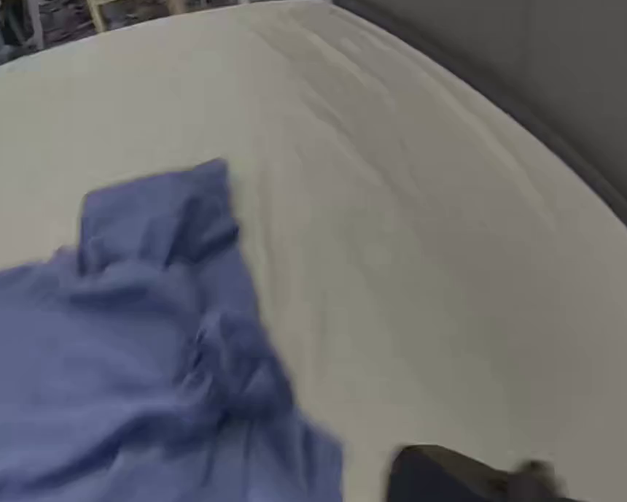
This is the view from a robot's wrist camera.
### In terms of depth, which comes first from the camera: the point at 488,73 or the point at 485,155?
the point at 485,155

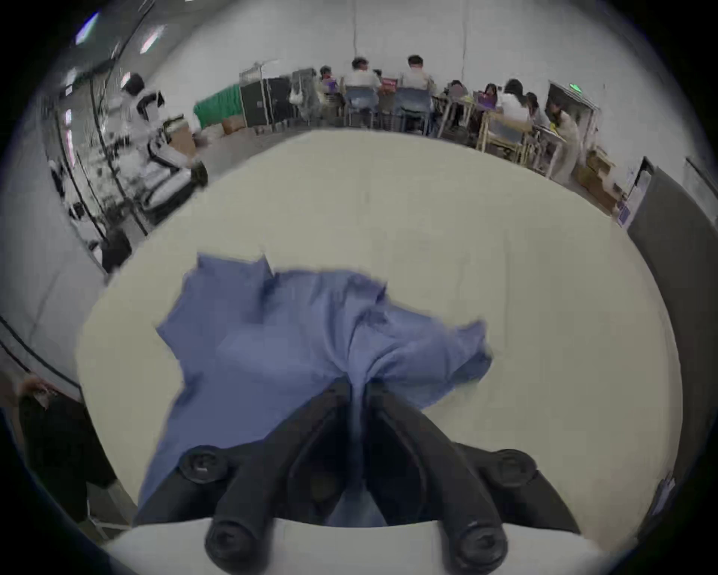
### In terms of depth, which comes first from the camera: the point at 453,188 or the point at 489,382?
the point at 489,382

